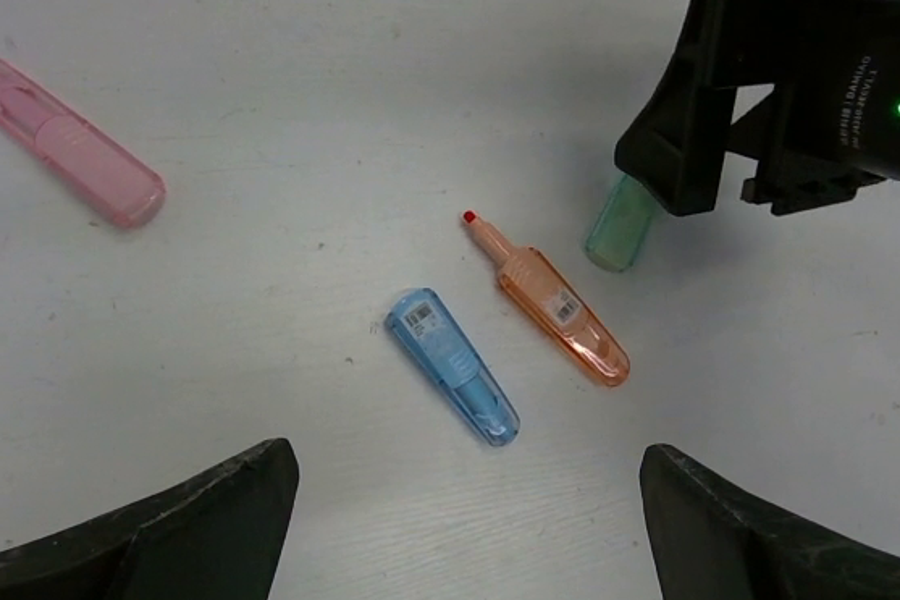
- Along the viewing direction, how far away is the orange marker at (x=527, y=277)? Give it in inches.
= 12.4
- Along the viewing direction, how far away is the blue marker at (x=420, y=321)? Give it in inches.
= 11.7
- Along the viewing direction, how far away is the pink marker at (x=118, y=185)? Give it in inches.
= 10.4
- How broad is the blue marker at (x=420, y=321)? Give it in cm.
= 2.3
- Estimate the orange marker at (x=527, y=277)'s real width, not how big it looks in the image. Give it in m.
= 0.025
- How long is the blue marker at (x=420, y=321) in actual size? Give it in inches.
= 3.4
